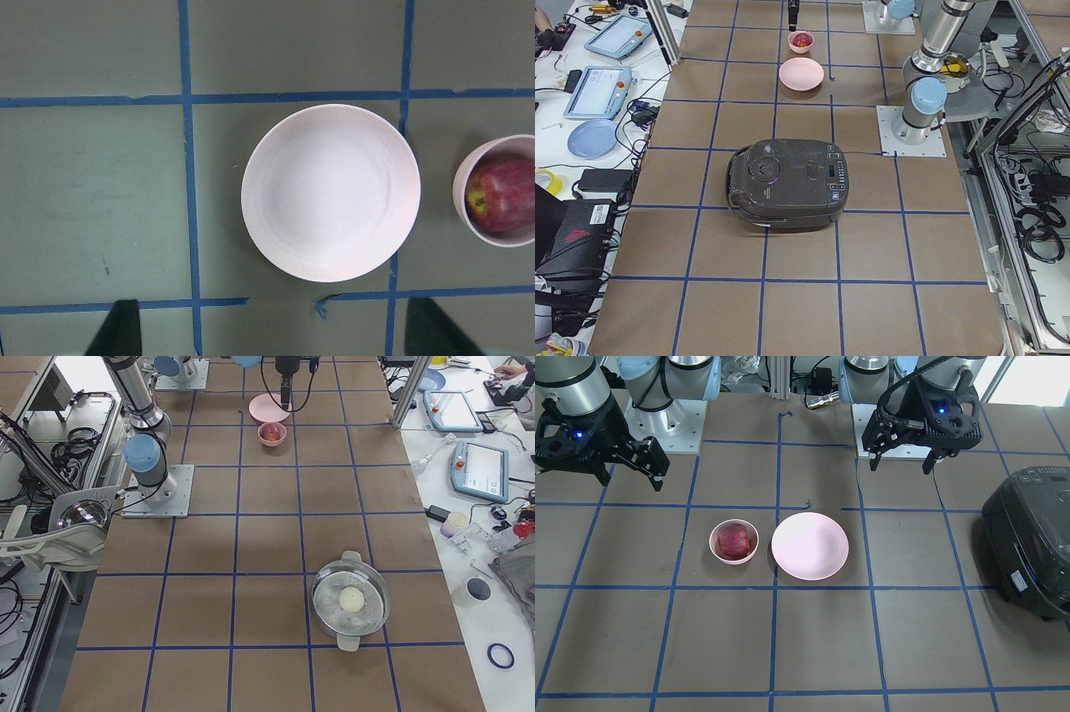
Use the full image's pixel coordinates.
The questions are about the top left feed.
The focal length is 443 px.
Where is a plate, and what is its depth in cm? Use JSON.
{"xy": [332, 193], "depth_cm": 49.7}
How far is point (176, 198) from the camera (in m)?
0.494
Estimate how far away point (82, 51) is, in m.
0.454
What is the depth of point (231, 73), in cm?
46.7
